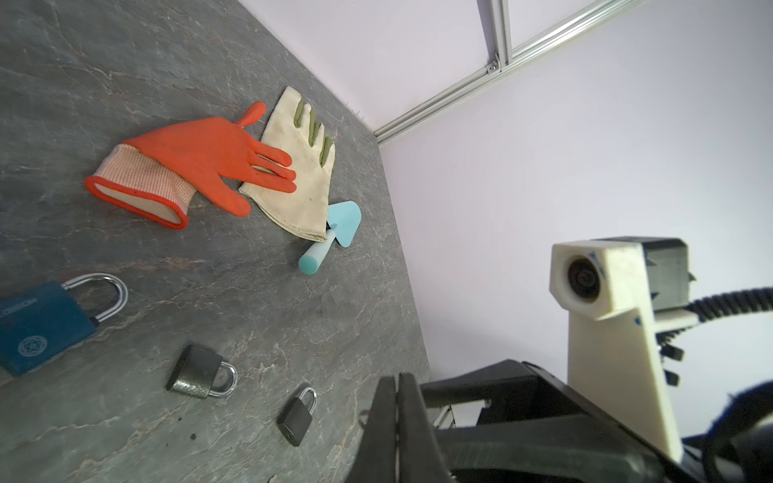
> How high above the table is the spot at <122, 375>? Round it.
Approx. 0 centimeters.
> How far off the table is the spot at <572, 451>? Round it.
Approx. 26 centimeters.
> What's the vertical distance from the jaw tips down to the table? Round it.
Approx. 21 centimeters.
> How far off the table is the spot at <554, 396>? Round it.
Approx. 26 centimeters.
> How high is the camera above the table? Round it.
Approx. 26 centimeters.
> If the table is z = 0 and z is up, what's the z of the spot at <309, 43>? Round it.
Approx. 2 centimeters.
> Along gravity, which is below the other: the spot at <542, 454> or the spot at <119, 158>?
The spot at <119, 158>.
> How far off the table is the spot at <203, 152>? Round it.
Approx. 3 centimeters.
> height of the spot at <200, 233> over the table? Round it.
Approx. 0 centimeters.
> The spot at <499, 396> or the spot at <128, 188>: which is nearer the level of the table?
The spot at <128, 188>.
